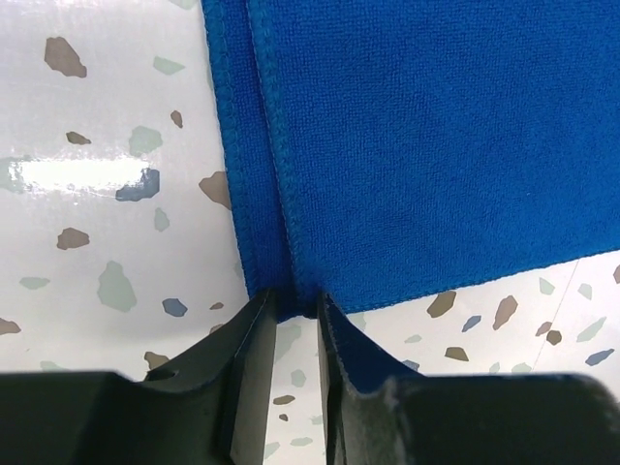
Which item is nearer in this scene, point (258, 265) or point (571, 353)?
point (258, 265)

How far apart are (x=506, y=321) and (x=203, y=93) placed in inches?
7.00

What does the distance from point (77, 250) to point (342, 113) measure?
10.0 centimetres

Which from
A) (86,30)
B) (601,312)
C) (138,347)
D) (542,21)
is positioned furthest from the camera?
(601,312)

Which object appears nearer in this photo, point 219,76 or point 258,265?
point 219,76

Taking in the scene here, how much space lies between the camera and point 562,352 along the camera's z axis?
21.9 cm

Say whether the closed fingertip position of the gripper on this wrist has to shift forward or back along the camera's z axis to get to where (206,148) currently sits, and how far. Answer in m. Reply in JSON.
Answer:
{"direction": "back", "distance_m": 0.026}

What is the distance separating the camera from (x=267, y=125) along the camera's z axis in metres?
0.12

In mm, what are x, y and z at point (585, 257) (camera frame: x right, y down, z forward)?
(135, 11, 187)

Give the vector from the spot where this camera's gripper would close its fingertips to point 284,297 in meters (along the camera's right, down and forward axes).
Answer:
(-0.005, 0.000, 0.003)

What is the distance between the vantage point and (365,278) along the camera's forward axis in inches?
6.10

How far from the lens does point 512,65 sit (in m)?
0.13

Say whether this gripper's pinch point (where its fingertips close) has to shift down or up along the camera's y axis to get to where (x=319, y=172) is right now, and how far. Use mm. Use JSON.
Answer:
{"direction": "up", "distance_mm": 46}

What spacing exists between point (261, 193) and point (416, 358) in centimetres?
12.0

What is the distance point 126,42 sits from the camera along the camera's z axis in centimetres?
10.4

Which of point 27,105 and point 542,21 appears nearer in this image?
point 27,105

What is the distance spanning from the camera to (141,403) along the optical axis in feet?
0.14

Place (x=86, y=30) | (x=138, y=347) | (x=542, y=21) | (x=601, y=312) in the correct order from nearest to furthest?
(x=86, y=30)
(x=542, y=21)
(x=138, y=347)
(x=601, y=312)

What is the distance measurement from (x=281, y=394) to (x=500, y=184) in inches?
5.32

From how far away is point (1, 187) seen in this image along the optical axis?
113 millimetres

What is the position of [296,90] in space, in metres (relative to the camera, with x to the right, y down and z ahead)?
(-0.006, -0.046, 0.119)

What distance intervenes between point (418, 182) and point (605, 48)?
83mm

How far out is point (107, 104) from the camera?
0.11 metres

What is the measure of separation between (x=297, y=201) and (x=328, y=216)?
0.01m

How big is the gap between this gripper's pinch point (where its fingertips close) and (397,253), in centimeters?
4.5

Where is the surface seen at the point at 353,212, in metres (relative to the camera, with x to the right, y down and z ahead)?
(0.014, -0.009, 0.142)

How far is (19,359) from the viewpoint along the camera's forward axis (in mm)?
139
